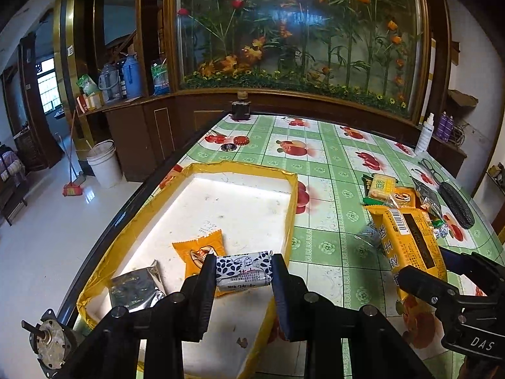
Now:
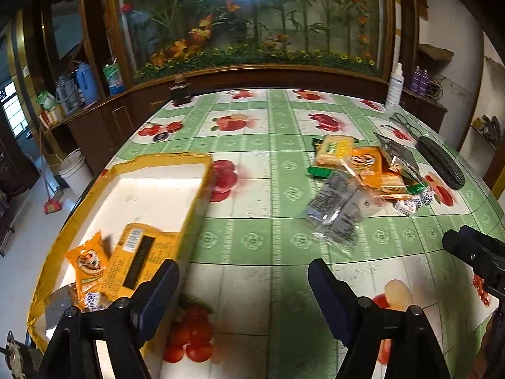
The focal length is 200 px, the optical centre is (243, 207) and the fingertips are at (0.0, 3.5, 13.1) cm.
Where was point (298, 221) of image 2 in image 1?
[358, 237]
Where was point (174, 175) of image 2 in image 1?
[256, 184]
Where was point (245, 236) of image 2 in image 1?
[321, 243]
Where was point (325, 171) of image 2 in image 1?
[377, 202]
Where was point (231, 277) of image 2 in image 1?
[314, 273]
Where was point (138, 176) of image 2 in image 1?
[216, 178]
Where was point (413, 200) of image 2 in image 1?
[434, 232]
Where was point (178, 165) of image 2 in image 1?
[263, 176]
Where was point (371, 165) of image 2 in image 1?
[408, 202]
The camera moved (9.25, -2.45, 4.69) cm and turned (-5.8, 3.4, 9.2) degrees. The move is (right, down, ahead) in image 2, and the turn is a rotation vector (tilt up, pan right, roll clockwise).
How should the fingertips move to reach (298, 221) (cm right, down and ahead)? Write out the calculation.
In image 1: (358, 237)
Lens distortion: too large to triangulate
Estimated depth ≈ 22.0 cm
Right of the camera ≈ 6.3 cm
Down from the camera ≈ 1.5 cm
Offset = (right, down, depth) - fingertips = (6.3, 1.5, 22.0) - (0.0, 3.5, 13.1) = (6.3, -2.0, 8.9) cm
Between the fingers? no
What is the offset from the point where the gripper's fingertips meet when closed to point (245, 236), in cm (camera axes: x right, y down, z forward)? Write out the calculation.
In image 1: (321, 243)
Lens distortion: too large to triangulate
Estimated depth ≈ 21.3 cm
Right of the camera = (x - centre x) · depth / focal length = (245 - 243) · 21.3 / 200 = 0.2 cm
Down from the camera = (y - centre y) · depth / focal length = (236 - 207) · 21.3 / 200 = 3.1 cm
Offset = (right, down, depth) - fingertips = (0.2, 3.1, 21.3) - (0.0, 3.5, 13.1) = (0.2, -0.4, 8.2) cm
Between the fingers? no
